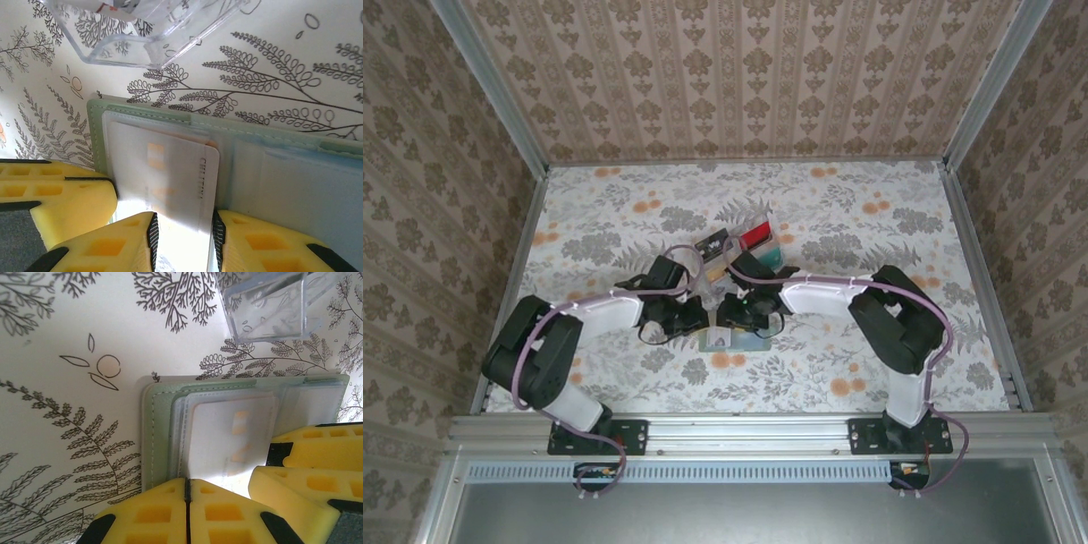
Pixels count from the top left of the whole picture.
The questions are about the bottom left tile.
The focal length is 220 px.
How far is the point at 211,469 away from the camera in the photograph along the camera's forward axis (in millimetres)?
102

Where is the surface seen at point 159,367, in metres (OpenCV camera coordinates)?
(-0.008, -0.014, 0.079)

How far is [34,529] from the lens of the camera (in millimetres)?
73

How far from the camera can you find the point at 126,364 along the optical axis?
0.235ft

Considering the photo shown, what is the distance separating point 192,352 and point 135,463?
0.158 ft

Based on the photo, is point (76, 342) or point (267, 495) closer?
point (76, 342)

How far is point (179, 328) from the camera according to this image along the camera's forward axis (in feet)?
0.255

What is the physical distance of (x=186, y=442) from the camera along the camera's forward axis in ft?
0.297

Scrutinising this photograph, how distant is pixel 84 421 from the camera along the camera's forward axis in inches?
2.76

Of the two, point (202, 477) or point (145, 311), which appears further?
point (202, 477)

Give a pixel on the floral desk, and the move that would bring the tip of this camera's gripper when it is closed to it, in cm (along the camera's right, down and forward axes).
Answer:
(68, 317), offset (-3.3, -5.9, -3.5)

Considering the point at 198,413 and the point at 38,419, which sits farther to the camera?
the point at 198,413

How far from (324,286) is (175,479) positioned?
12.5cm

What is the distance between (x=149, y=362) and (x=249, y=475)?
0.083m

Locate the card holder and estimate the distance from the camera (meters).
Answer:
[152, 442], 0.086 meters

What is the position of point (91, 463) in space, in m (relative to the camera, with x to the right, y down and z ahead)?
(-0.032, 0.019, 0.076)

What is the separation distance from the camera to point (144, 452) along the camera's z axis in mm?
86

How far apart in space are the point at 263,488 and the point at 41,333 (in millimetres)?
98

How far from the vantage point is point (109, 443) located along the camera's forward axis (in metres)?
0.078
